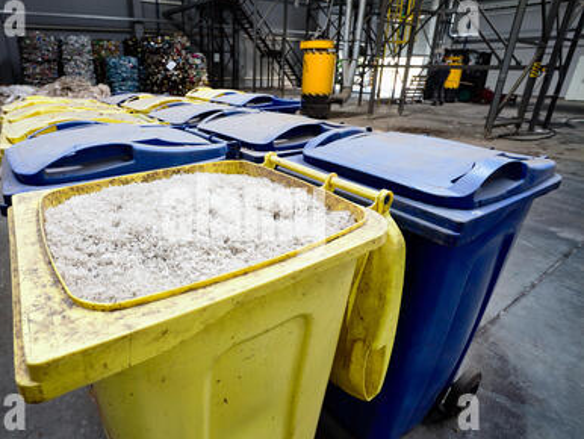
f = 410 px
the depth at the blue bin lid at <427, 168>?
The estimated depth of the blue bin lid at <427, 168> from the camera is 0.974 metres.
